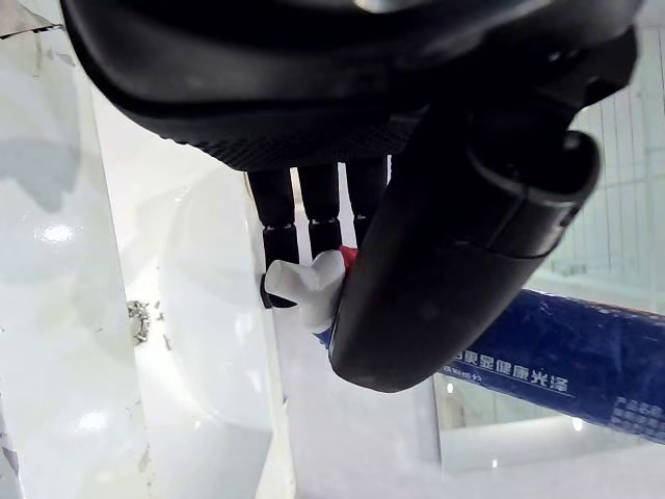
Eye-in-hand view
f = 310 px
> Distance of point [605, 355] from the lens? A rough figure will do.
Around 10 centimetres.
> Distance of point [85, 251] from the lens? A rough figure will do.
Around 14 centimetres.
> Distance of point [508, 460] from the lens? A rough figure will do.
Around 67 centimetres.
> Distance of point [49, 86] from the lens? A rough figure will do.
Around 14 centimetres.
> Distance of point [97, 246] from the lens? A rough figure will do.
Around 15 centimetres.
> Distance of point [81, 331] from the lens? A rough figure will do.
Around 14 centimetres.
